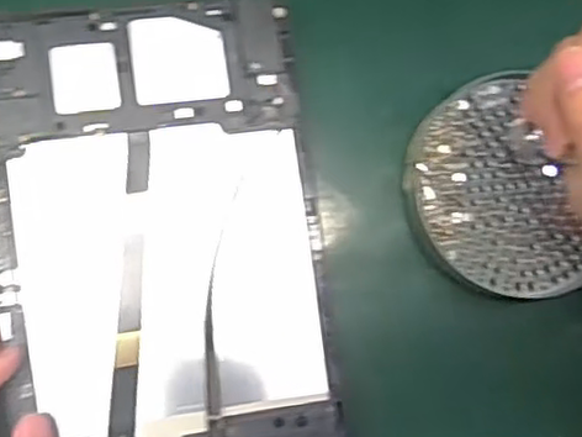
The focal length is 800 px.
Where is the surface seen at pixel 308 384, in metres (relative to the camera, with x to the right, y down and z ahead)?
(0.008, 0.078, 0.378)

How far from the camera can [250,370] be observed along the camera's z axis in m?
0.375

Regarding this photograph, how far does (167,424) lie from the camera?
0.368 metres

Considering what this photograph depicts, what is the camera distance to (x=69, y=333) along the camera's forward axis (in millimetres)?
366

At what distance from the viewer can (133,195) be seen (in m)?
0.377

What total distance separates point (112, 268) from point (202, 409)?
7.7 centimetres

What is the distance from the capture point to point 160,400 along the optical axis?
369mm

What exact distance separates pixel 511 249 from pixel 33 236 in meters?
0.237

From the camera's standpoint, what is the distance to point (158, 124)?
0.383 metres

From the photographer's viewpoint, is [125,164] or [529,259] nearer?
[125,164]

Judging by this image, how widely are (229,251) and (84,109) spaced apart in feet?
0.313

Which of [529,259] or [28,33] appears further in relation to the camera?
[529,259]

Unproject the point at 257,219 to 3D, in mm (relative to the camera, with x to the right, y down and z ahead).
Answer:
(-16, 0, 387)

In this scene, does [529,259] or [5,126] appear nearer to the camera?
[5,126]

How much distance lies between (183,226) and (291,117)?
0.244 feet

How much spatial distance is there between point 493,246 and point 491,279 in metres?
0.017

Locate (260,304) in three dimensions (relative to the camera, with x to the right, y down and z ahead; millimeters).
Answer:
(-14, 41, 382)

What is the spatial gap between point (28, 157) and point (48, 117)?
2.1 cm

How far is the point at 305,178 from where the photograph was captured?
395 millimetres

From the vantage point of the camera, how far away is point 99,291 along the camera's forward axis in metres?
0.369

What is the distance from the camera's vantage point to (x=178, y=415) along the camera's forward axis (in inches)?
14.49
